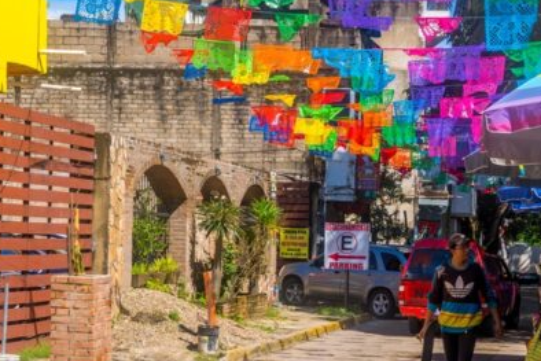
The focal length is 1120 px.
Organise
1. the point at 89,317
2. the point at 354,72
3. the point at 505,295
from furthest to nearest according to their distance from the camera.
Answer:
the point at 505,295 > the point at 354,72 > the point at 89,317

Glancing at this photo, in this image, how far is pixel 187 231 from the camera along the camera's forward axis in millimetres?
23612

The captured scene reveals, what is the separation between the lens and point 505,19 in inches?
585

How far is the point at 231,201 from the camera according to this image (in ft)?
86.7

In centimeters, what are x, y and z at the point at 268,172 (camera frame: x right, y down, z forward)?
(-6, -23, 3146)

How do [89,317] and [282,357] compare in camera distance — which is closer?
[89,317]

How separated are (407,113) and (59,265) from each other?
9412mm

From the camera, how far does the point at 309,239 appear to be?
35.5 meters

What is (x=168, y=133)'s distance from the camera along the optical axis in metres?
34.9

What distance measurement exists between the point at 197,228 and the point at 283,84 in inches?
490

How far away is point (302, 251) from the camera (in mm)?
31022

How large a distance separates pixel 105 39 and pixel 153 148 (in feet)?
50.8

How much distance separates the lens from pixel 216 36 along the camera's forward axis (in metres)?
17.0

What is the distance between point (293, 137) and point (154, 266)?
6.26 meters

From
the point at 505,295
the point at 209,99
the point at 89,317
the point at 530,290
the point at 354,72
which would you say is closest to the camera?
the point at 89,317

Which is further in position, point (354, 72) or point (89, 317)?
point (354, 72)

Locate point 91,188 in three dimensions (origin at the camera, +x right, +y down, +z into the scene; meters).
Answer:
(-2.78, 0.13, 17.41)

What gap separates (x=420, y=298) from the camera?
23.1m

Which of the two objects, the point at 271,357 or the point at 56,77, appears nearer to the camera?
the point at 271,357

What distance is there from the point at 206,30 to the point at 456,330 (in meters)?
7.59

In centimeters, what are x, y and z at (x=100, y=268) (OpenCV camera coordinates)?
(-261, 135, 1730)

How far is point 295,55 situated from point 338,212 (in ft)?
62.6

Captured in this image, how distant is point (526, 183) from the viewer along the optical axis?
14.8 metres
